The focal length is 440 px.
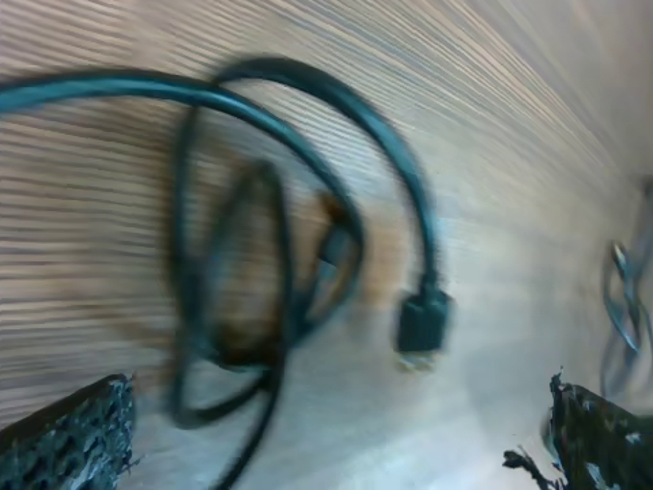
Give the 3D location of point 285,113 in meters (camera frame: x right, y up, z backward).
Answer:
(-0.014, 0.045, -0.153)

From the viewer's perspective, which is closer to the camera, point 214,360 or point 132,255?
point 132,255

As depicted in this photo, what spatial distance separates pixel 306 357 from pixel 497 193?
16.1 centimetres

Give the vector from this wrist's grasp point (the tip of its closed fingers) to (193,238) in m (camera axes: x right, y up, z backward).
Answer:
(-0.045, 0.036, -0.045)

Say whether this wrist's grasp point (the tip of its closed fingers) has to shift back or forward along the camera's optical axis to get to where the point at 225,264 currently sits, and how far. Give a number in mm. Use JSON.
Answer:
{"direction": "forward", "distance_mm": 54}

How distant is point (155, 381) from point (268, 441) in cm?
6.1

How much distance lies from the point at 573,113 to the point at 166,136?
12.31 inches

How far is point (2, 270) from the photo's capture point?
0.357ft

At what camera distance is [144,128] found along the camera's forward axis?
4.86 inches

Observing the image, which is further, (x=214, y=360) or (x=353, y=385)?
(x=353, y=385)

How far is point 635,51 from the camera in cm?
39.6

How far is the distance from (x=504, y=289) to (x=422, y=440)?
11.6 cm

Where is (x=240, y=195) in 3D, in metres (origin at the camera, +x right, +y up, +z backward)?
(-0.028, 0.016, -0.147)

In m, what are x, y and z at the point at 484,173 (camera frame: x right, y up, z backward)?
(0.092, 0.042, -0.252)

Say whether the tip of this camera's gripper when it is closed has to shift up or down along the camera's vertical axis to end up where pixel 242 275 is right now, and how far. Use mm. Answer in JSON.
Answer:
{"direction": "up", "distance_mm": 23}

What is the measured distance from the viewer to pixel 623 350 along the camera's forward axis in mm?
650

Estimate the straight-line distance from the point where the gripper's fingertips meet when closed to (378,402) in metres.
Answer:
0.142

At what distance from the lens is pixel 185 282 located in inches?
5.56

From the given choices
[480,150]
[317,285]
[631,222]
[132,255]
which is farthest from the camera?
[631,222]

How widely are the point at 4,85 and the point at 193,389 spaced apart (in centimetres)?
10.2

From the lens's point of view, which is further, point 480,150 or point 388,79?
point 480,150

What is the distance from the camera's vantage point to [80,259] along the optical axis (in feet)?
0.392

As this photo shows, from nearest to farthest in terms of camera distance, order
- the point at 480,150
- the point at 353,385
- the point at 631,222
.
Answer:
1. the point at 353,385
2. the point at 480,150
3. the point at 631,222

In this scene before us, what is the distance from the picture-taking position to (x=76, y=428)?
7.8 centimetres

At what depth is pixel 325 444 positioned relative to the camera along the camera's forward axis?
0.206 meters

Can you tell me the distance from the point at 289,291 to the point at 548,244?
261mm

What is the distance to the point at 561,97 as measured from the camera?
0.302 m
